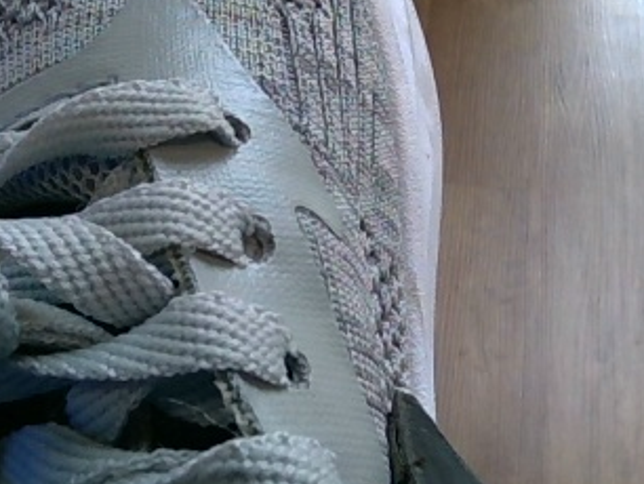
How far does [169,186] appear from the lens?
7.9 centimetres

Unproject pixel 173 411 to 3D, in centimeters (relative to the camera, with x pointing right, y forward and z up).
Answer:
(-1.3, 7.1, -1.4)

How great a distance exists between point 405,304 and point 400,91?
0.04 meters

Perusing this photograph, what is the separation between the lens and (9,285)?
73 mm

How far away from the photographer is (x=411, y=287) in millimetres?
105

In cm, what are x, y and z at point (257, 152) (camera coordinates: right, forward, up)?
(-0.7, 9.1, 1.0)

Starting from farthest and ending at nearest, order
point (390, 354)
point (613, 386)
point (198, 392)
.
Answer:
point (613, 386), point (390, 354), point (198, 392)

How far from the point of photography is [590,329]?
2.135 ft

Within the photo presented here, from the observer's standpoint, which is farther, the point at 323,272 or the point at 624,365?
the point at 624,365

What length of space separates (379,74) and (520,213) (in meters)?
0.63

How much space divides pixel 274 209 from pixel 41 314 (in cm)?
2.5

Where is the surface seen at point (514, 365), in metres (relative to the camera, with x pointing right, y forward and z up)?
(0.144, 0.632, -0.092)

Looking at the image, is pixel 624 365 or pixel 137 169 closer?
pixel 137 169

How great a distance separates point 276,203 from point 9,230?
0.086 ft

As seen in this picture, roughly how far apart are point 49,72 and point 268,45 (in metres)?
0.03

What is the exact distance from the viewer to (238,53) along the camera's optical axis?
102mm

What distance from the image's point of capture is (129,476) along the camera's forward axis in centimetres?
7.0

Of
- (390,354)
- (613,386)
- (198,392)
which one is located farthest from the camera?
(613,386)

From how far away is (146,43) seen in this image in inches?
4.01

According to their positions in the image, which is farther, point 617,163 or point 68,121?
point 617,163

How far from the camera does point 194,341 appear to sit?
0.232 feet

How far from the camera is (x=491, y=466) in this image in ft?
1.91
